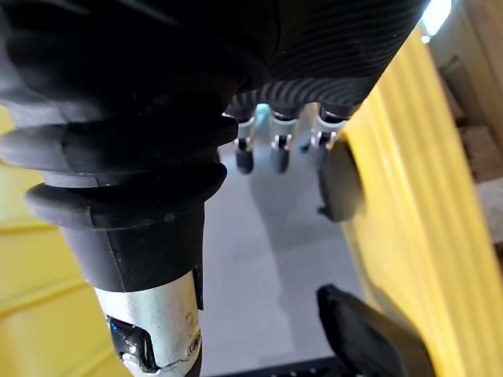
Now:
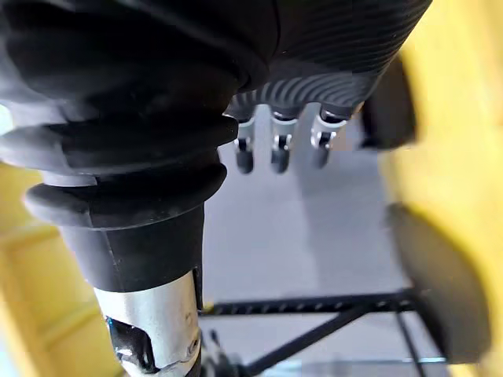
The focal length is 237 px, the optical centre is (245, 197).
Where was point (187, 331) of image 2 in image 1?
on the gripper
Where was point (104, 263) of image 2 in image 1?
on the gripper
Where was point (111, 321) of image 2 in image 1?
on the gripper
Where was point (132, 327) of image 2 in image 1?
on the gripper
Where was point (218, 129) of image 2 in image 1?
on the gripper
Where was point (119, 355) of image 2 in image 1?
on the gripper
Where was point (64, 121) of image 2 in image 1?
on the gripper
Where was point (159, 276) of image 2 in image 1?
on the gripper
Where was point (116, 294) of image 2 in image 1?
on the gripper
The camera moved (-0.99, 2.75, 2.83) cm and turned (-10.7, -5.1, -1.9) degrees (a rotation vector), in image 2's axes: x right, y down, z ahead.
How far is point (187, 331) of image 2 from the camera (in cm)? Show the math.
In image 1: it moves with the camera, so can't triangulate
Estimated depth ≈ 7.9 cm
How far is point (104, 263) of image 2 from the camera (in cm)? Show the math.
In image 1: it moves with the camera, so can't triangulate
Estimated depth ≈ 6.5 cm
